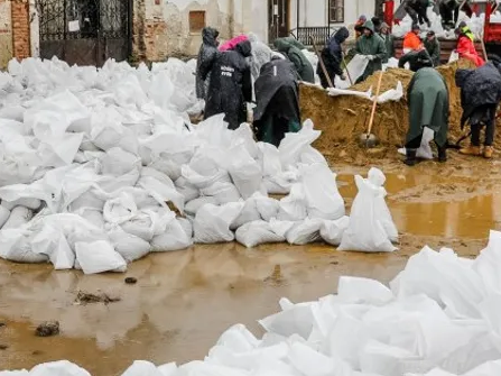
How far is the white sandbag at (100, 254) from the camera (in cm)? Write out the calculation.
Opposite edges: (75, 261), (126, 261)
Real size ≈ 32.5 cm
Size in the image = 126 - 75 = 51 px
Focal length ≈ 840 px
Depth = focal length × real size / size in the image = 840 × 32.5 / 51 = 535.3 cm
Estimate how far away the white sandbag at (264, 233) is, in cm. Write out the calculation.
Opposite edges: (235, 234), (293, 224)
Real size ≈ 42.3 cm
Size in the image = √((293 - 235)² + (234 - 224)²) = 59 px
Depth = focal length × real size / size in the image = 840 × 42.3 / 59 = 602.2 cm
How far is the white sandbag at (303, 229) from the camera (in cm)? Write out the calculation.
Opposite edges: (286, 233), (319, 233)
Real size ≈ 24.0 cm
Size in the image = 319 - 286 = 33 px
Depth = focal length × real size / size in the image = 840 × 24.0 / 33 = 610.9 cm
